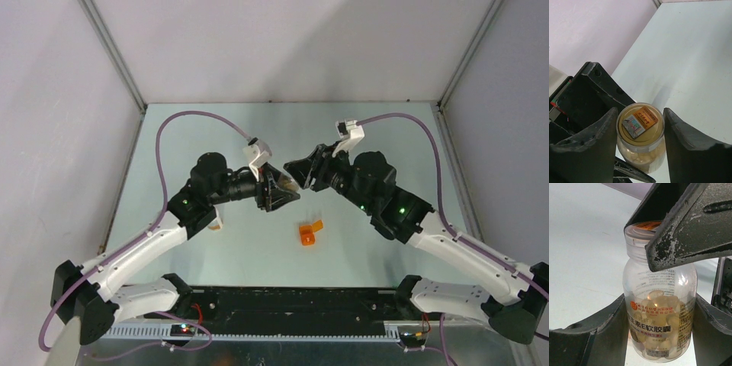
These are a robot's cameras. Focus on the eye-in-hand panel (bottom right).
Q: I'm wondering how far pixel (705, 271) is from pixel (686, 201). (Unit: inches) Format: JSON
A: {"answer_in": 19.6}
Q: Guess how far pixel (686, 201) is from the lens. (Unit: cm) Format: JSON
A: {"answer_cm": 7.0}
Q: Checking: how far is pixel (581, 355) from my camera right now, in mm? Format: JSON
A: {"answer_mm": 60}
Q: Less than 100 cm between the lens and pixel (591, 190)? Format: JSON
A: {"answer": true}
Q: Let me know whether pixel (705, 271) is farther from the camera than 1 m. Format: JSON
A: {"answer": false}
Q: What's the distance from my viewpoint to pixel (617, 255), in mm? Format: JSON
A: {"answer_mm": 516}
